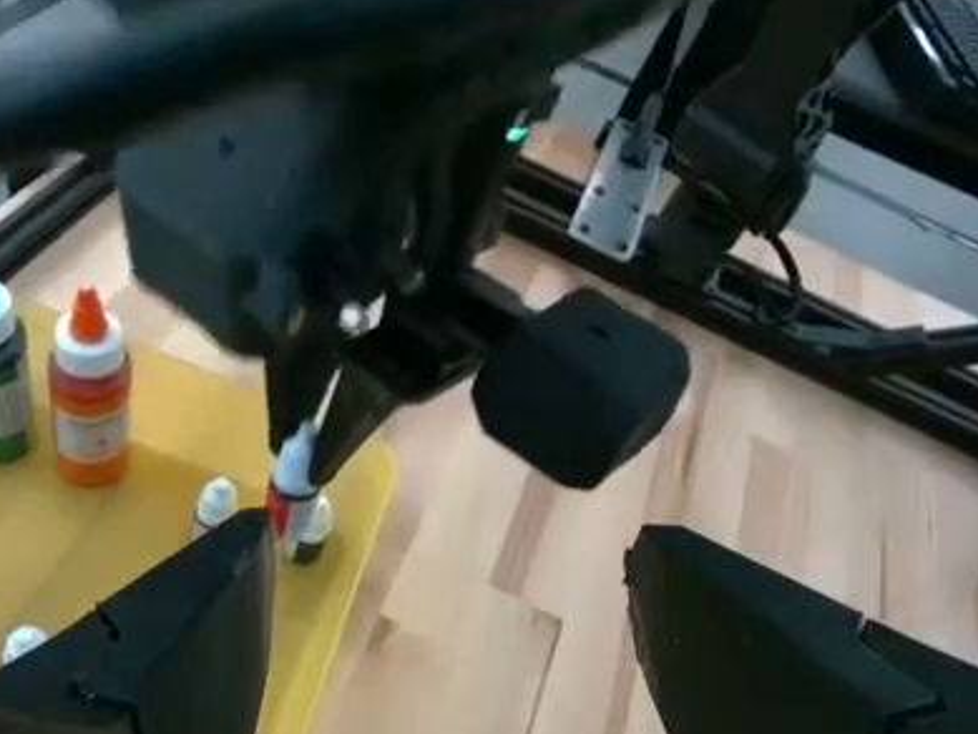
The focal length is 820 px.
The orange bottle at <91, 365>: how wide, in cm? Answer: 3.2
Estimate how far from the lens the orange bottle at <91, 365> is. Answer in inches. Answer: 13.2
